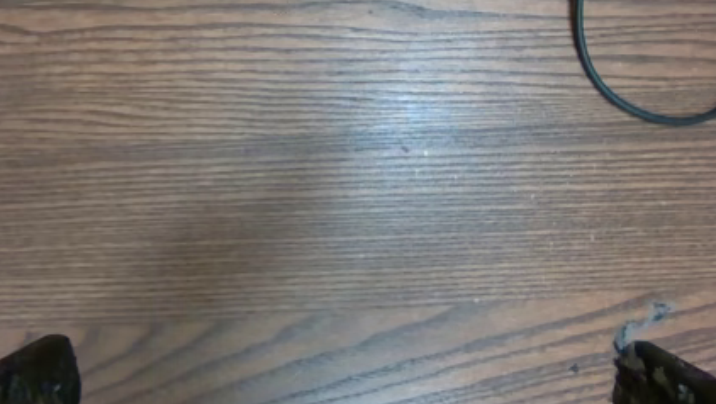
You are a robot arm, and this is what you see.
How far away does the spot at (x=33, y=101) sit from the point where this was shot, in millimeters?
Approximately 270 mm.
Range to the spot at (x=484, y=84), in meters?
0.283 m from the camera.
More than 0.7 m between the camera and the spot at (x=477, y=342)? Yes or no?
No.
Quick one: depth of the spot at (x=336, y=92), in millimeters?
Somewhere near 279 mm.
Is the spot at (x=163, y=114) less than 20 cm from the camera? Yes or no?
No.
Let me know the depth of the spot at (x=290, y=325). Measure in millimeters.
Roughly 284 mm.
